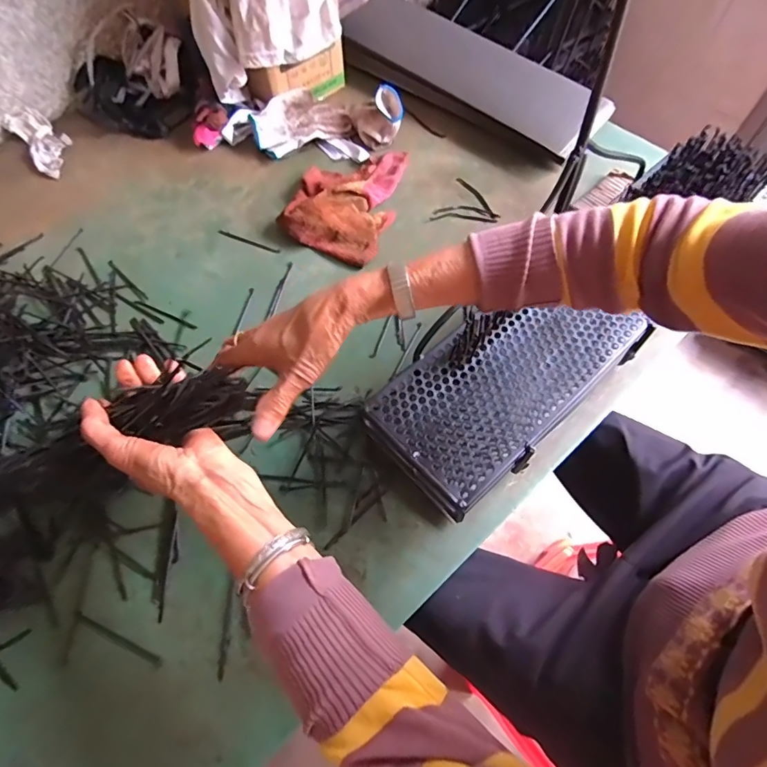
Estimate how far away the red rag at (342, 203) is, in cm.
71.4
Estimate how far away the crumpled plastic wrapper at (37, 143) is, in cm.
79.2
